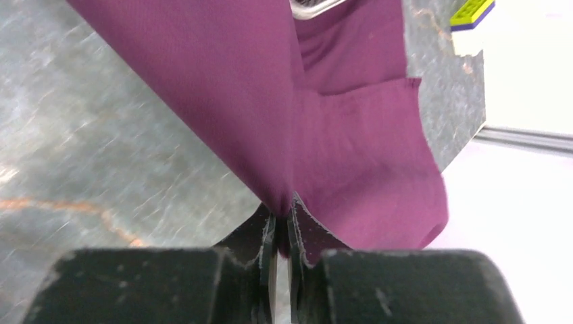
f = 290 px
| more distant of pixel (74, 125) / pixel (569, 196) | Pixel (569, 196). |
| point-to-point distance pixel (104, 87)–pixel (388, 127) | 0.32 meters. |
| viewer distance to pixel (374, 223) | 0.36 meters. |
